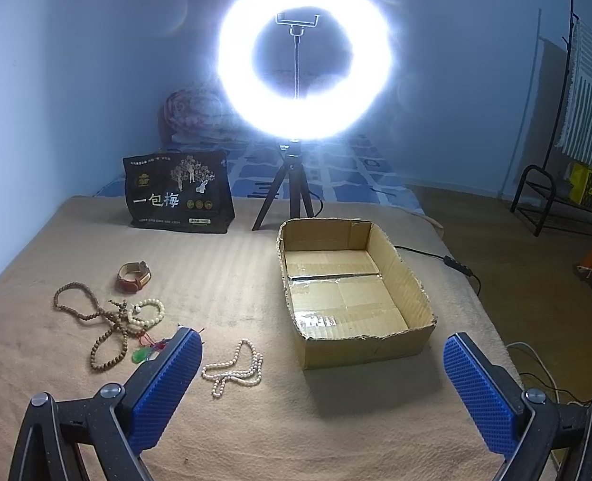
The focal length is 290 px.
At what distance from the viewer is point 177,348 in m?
0.09

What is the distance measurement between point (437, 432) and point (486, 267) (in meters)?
1.10

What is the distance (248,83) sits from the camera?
438 millimetres

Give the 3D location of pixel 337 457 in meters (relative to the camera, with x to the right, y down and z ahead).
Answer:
(0.037, 0.221, 0.234)

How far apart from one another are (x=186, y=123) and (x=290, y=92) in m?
0.91

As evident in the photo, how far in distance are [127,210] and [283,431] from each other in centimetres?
62.8

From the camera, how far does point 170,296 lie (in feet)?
1.39

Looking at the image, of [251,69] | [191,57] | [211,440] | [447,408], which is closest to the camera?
[211,440]

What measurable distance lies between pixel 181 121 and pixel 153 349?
3.654 ft

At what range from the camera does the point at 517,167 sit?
1.70 meters

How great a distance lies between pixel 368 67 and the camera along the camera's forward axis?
0.39m

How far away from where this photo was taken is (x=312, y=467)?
22.5 cm

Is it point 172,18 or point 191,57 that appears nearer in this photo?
point 172,18

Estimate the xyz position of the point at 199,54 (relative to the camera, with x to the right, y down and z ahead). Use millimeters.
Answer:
(-569, -1045, 1348)

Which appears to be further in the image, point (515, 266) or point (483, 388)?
point (515, 266)

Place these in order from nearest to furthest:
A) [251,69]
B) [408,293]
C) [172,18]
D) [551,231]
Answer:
[408,293] < [251,69] < [172,18] < [551,231]

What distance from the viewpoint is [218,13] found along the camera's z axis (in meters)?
1.21

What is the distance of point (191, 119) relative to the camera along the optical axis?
116.2cm

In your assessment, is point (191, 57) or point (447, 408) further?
point (191, 57)

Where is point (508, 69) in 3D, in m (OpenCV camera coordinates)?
(1.408, -1.184, 1.331)

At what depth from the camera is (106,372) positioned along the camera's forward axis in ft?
0.95

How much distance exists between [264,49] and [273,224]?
35.6 cm

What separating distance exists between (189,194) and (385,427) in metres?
0.53
